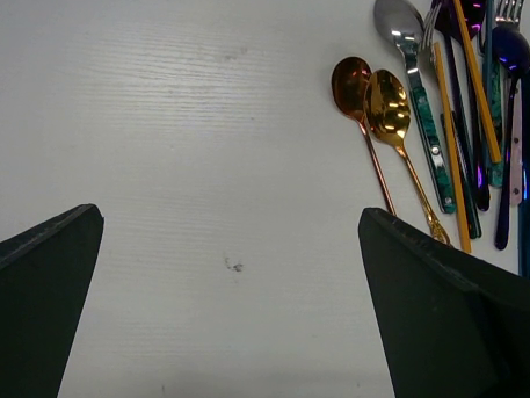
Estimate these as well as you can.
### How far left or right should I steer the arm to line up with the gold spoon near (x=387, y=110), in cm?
right by 12.1

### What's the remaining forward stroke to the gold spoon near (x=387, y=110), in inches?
7.5

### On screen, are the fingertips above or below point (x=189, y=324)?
above

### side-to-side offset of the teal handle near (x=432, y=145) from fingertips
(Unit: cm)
right by 16.8

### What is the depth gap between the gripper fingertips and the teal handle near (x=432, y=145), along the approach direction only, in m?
0.184

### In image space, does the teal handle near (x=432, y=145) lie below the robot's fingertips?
no

